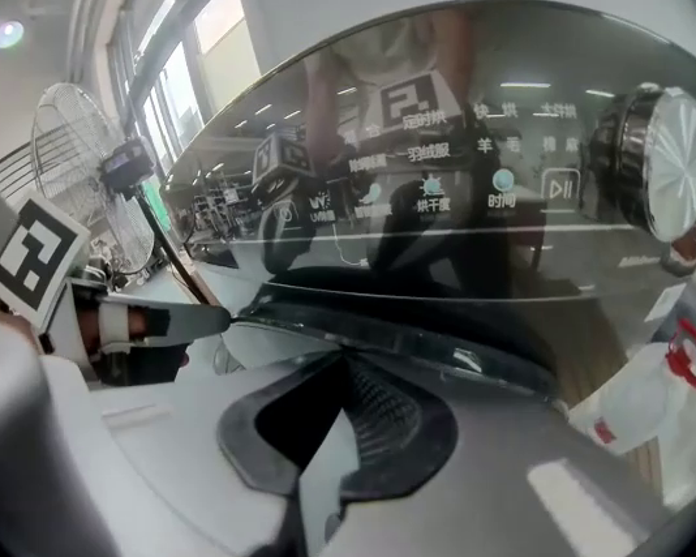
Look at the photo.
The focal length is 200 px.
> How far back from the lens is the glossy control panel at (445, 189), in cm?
8.5 cm.
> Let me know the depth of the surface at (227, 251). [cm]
18.6 cm.
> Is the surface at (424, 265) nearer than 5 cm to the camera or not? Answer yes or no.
No.
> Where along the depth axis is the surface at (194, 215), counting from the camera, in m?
0.182 m.
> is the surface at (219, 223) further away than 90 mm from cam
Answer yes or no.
Yes.
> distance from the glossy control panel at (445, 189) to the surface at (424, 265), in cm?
4.3 cm.
